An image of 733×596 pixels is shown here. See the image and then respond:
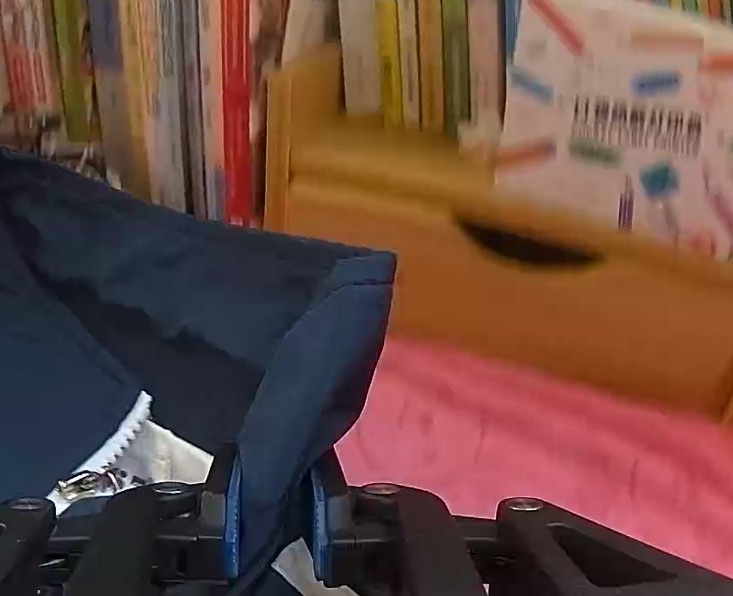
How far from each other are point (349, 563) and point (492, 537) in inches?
0.84

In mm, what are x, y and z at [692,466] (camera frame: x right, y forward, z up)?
(149, 263, -73)

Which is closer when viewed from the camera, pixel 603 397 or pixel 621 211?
pixel 621 211

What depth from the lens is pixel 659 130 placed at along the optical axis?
23.5cm

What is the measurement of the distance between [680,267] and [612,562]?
0.687 ft

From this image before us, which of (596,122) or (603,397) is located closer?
(596,122)

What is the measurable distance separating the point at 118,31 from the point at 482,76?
19.5 cm

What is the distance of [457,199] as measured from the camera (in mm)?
278

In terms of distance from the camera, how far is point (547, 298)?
0.918ft

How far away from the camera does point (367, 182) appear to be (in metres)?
0.29

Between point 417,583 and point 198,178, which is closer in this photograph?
point 417,583

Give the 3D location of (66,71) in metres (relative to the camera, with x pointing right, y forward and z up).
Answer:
(-0.168, 0.330, 0.131)

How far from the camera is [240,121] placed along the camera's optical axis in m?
0.29

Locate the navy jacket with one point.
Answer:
(54, 332)

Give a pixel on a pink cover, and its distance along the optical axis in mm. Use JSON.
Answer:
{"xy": [614, 472], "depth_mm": 260}

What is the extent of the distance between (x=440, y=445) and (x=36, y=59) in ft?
0.98

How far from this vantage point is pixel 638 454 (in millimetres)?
266

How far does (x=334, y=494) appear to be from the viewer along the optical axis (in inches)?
4.08

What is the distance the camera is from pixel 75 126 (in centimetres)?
34.8
